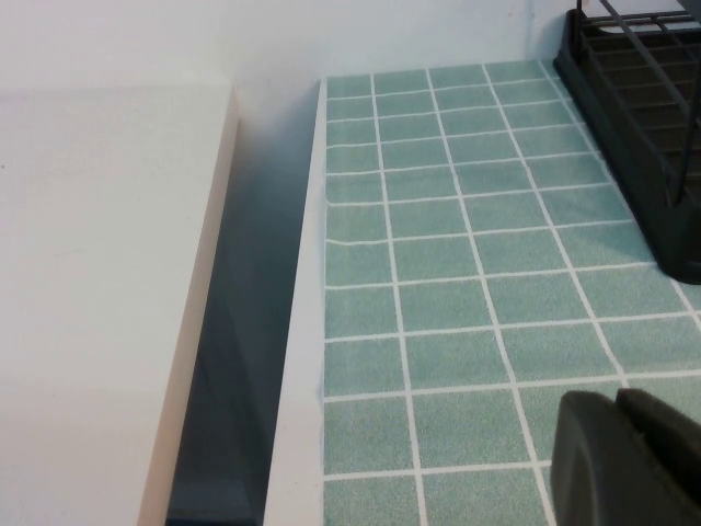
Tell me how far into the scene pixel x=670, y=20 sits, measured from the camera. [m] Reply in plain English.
The estimated depth of pixel x=670, y=20 from the camera is 0.446 meters.
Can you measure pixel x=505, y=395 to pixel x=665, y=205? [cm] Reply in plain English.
The straight-line distance between pixel x=505, y=395 and pixel x=665, y=205 is 11.7 centimeters.
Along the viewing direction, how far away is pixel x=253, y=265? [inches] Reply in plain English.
In camera coordinates, pixel x=253, y=265 has a depth of 22.5 inches.
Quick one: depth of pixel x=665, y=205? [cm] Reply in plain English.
The distance between the lens and pixel x=665, y=205 is 29.1 centimeters.
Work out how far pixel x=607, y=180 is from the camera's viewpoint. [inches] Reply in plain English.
Pixel x=607, y=180 appears at a camera distance of 13.5 inches.
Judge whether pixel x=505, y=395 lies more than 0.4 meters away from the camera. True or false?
False
